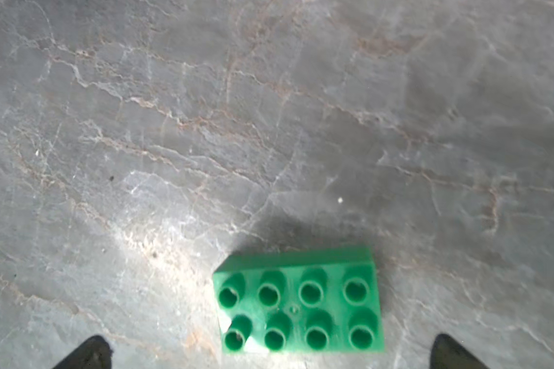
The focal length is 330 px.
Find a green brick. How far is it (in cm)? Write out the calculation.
Pixel: (297, 300)
Opposite edges: (218, 309), (378, 298)
Span in pixels = √((378 − 218)² + (309 − 298)²) = 160 px
Real span ≈ 6.1 cm
Depth = focal length × real span ÷ span in pixels = 330 × 6.1 ÷ 160 = 12.6 cm
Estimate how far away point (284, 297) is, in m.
0.126
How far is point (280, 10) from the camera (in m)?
0.137
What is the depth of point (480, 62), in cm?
12.3
